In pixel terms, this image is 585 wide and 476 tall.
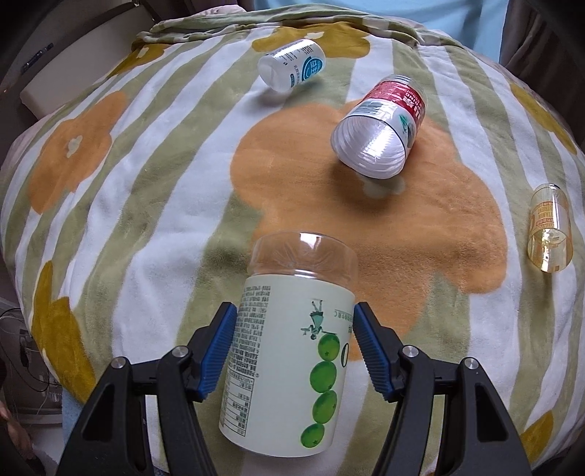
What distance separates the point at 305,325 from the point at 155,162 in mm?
242

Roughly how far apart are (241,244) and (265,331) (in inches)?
3.31

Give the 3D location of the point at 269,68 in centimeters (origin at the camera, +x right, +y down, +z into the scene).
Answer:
(-2.7, -21.8, 20.7)

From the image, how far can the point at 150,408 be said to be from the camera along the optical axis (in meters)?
0.117

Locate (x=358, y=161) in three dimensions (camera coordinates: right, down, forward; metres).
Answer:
(0.051, -0.066, 0.156)

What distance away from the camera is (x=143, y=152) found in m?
0.222

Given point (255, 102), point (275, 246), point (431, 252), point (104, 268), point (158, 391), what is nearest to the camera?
point (158, 391)

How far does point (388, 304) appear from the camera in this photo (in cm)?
13.1

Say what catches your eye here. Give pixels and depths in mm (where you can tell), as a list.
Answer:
- blue-label cup [292, 66]: 201 mm
- green-label cup [292, 359]: 82 mm
- red-label cup [380, 128]: 129 mm
- yellow clear cup [548, 227]

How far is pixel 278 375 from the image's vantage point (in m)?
0.080

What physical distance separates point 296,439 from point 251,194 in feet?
0.546

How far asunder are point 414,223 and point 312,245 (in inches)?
3.79

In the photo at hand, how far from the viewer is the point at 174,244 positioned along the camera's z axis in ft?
0.544

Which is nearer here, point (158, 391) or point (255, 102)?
point (158, 391)

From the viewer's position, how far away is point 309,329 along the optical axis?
0.086 meters

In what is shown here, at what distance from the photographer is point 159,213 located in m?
0.180

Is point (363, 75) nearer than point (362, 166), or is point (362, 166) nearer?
point (362, 166)

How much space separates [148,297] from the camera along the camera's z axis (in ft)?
0.495
